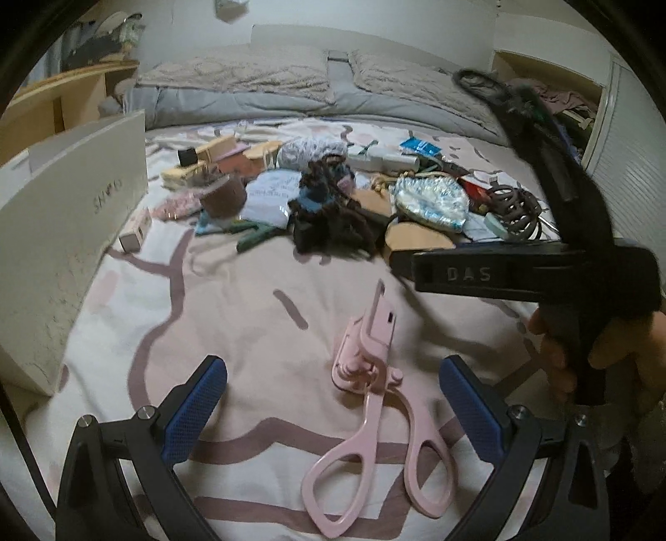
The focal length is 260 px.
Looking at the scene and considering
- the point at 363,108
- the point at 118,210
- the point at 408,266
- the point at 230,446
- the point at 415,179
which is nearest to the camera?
the point at 230,446

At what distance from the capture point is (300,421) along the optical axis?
0.356 ft

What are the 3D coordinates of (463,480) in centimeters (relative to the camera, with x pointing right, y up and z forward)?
(6.6, -9.7, 8.7)

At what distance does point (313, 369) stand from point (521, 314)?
6.87 inches

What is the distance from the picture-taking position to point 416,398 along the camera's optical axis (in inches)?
4.67

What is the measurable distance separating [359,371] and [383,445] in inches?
1.55

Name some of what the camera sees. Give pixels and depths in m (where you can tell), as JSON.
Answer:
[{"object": "white shoe box", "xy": [62, 232]}, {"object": "pink eyelash curler", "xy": [366, 374], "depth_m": 0.114}]

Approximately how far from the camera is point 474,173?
435 mm

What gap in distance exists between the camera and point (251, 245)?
0.196 meters

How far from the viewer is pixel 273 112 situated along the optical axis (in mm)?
639

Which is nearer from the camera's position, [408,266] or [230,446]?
[230,446]

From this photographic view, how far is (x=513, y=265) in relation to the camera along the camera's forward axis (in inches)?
3.11

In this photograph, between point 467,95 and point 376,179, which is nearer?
point 376,179

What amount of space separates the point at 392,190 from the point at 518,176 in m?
0.574

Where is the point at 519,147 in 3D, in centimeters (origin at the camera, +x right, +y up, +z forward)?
(8.2, 6.0, 7.7)

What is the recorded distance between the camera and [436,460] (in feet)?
0.314

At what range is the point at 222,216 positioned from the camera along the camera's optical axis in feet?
0.665

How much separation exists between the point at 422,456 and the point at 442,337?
76 mm
